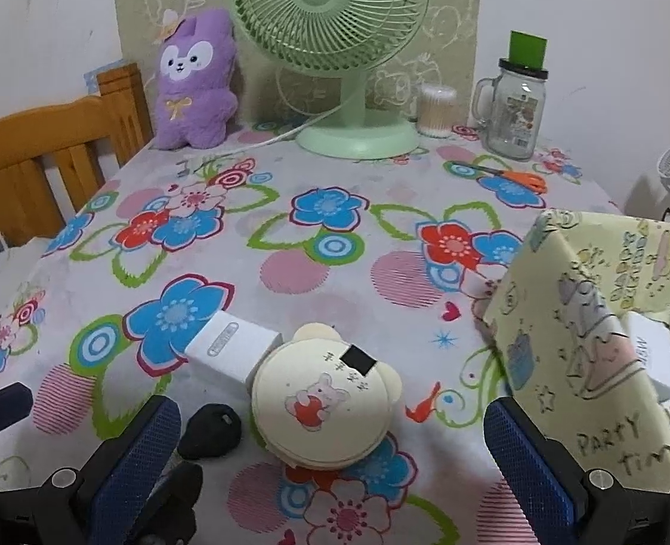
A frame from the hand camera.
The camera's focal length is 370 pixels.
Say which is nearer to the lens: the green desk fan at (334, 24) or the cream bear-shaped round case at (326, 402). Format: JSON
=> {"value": "cream bear-shaped round case"}
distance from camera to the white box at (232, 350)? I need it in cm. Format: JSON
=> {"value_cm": 19.7}
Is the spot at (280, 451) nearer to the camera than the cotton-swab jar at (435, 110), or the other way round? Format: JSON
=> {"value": "spot at (280, 451)"}
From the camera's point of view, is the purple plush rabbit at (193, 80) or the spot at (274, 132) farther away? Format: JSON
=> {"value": "spot at (274, 132)"}
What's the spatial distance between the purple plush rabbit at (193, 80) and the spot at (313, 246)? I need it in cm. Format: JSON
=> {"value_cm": 33.8}
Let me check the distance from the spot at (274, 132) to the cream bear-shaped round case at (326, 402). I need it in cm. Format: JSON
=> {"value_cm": 45.9}
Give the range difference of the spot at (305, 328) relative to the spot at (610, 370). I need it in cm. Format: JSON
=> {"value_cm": 10.2}
